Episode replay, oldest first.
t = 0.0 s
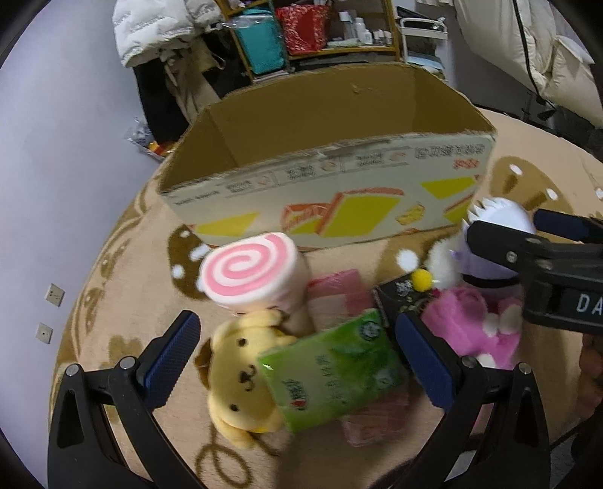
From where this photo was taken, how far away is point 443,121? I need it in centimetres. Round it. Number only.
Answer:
17
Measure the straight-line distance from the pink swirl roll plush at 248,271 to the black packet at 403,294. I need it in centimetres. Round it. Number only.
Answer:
11
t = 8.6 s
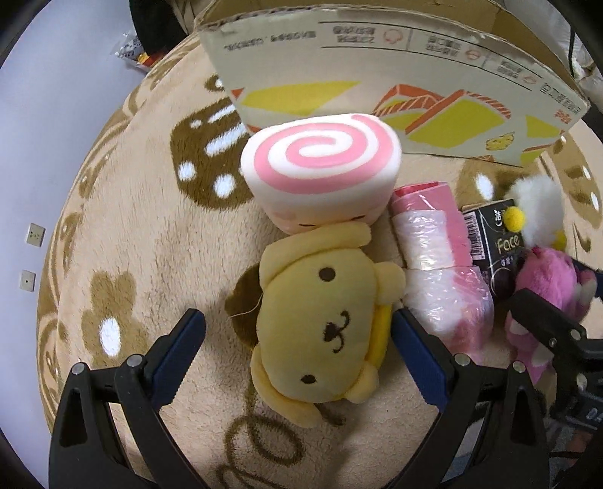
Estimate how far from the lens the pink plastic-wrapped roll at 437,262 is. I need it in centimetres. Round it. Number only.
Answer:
11
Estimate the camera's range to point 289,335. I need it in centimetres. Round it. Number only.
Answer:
9
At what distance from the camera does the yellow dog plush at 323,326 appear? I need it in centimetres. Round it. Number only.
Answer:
9
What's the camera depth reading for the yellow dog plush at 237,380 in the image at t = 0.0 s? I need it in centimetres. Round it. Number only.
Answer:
13
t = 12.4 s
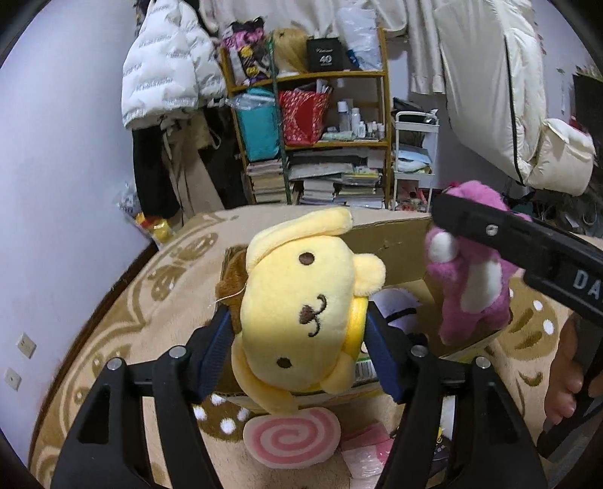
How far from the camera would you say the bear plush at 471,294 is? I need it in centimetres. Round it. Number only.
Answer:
11
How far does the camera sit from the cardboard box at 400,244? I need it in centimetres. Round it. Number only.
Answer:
24
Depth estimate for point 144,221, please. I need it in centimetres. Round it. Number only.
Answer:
93
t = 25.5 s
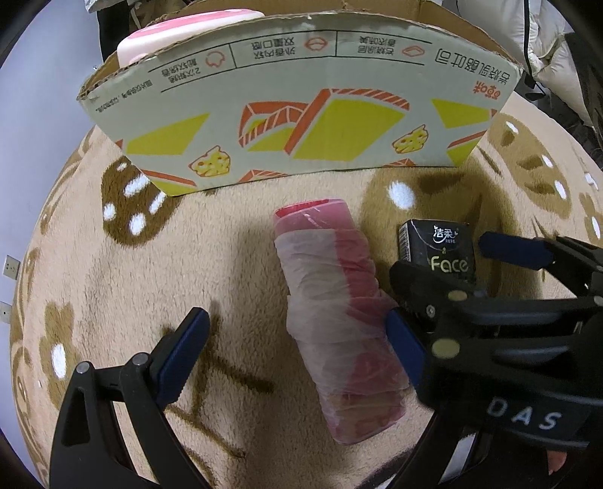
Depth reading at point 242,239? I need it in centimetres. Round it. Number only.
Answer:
14
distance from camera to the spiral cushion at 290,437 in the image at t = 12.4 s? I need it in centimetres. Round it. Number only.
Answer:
13
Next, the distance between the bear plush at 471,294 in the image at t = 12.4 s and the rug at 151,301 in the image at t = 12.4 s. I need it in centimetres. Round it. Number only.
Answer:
43
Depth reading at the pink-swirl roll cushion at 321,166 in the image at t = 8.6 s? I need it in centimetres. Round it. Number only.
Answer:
9
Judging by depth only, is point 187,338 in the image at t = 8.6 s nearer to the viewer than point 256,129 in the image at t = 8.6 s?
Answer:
Yep.
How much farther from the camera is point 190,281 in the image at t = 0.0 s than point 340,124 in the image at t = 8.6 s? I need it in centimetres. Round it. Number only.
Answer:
13
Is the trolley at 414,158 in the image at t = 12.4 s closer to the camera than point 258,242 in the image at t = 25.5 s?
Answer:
Nope.
